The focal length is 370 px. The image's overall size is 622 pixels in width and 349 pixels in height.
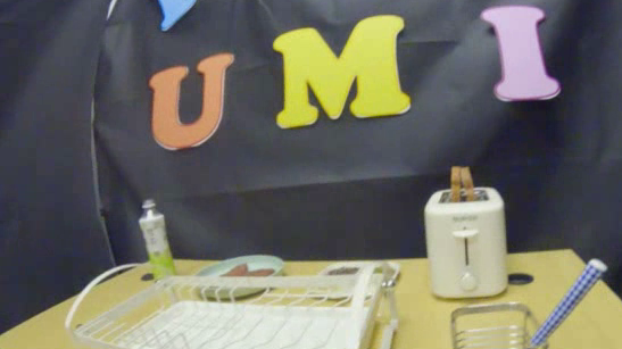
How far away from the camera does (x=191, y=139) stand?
3.434 ft

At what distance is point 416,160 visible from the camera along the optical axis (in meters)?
0.848

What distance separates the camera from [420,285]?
0.599m

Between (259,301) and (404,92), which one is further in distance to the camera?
(404,92)

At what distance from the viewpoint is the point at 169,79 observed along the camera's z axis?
3.520 ft

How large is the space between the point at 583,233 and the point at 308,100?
31.80 inches

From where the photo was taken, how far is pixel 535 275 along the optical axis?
0.524 m

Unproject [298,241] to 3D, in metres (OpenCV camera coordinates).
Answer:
(-0.037, 0.195, 0.944)

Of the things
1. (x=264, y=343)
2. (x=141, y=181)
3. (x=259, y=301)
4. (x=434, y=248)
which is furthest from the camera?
(x=141, y=181)

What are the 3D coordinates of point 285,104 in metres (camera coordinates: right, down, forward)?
(-0.075, -0.210, 0.955)

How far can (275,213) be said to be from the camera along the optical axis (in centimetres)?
96.3

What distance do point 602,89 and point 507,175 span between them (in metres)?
0.375

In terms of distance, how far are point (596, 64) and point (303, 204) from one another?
0.868m

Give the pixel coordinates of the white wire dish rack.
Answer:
(238, 331)

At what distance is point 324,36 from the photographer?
0.926m

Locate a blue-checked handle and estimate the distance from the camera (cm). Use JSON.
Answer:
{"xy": [567, 302], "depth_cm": 18.0}

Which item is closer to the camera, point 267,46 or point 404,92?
point 404,92

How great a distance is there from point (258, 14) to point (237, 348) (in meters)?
0.967

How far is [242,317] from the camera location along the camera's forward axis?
523 mm

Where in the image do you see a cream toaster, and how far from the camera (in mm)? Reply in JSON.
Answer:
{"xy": [465, 242], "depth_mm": 486}
